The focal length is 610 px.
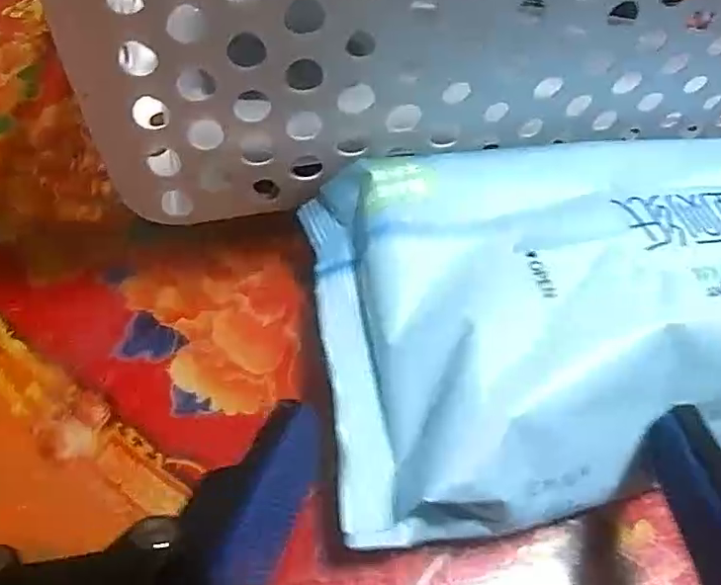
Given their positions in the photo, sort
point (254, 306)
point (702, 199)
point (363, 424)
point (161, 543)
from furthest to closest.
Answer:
1. point (254, 306)
2. point (702, 199)
3. point (363, 424)
4. point (161, 543)

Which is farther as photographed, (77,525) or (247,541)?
(77,525)

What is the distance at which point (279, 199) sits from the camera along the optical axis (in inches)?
6.13

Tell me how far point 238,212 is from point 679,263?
0.110 m

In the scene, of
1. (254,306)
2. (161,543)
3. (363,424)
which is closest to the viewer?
(161,543)

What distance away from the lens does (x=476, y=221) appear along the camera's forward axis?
0.419ft

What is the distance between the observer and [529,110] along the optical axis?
5.47 inches

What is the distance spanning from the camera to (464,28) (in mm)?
115

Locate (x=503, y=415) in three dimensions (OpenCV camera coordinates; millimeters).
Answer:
(24, 22, 102)

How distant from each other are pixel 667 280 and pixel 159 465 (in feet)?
0.402

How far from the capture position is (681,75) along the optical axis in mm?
135

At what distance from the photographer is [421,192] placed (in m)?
0.134

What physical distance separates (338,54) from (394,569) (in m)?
0.108

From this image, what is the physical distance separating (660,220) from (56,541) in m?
0.161

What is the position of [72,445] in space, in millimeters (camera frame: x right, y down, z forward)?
(-73, 38, 136)

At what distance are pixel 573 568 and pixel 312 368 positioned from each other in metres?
0.078

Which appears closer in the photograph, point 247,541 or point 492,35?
point 247,541

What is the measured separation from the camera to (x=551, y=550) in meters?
0.122

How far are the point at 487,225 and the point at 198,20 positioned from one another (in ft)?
0.241

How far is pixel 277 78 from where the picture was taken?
0.121 metres

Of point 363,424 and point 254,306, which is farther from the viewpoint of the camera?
point 254,306

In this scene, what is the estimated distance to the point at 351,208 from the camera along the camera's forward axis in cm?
14.2

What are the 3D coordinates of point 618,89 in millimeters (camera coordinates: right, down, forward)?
(64, -51, 137)
